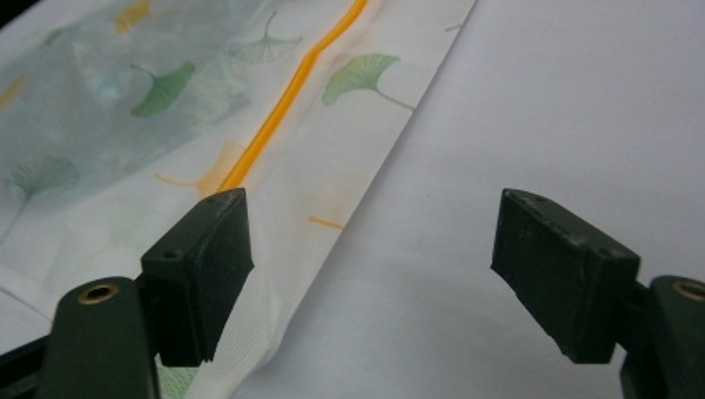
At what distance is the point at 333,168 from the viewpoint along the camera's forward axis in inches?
7.70

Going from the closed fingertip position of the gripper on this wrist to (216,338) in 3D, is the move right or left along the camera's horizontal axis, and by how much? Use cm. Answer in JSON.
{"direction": "left", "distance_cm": 3.8}

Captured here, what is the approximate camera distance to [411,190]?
0.175m

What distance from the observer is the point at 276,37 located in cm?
27.5

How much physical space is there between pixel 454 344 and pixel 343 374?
0.141ft

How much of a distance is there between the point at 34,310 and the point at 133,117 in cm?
13.4

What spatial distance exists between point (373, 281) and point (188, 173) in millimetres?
139

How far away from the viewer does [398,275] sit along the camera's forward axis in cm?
15.3

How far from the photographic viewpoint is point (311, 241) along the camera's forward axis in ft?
0.568

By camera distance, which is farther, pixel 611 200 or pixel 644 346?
pixel 611 200

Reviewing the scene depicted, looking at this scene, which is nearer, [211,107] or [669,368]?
[669,368]

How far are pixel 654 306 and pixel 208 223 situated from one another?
3.42 inches

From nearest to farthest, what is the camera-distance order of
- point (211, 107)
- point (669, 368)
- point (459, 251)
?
point (669, 368) → point (459, 251) → point (211, 107)

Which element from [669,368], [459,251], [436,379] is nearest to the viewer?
[669,368]

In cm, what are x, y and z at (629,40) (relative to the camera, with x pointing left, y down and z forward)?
(-14.8, -8.5, 19.2)

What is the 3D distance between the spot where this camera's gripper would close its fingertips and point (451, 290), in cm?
5.3

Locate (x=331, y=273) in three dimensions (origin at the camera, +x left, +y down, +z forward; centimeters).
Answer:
(0.9, 3.3, 16.1)

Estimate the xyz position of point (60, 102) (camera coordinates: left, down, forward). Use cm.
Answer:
(22.2, -7.4, 27.3)

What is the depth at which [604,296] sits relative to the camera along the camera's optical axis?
6.8cm

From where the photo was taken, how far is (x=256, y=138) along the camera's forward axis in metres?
0.221

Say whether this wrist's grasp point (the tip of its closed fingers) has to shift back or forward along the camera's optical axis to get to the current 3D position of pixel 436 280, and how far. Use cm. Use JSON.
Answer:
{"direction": "forward", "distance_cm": 3.5}

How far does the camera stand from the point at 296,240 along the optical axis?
176mm

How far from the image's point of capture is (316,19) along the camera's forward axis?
27.9cm

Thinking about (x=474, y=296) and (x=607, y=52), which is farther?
(x=607, y=52)

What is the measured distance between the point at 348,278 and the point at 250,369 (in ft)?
0.176

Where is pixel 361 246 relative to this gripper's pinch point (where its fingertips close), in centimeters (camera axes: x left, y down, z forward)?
(0.4, 1.5, 5.3)

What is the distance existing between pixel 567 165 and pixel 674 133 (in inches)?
1.81
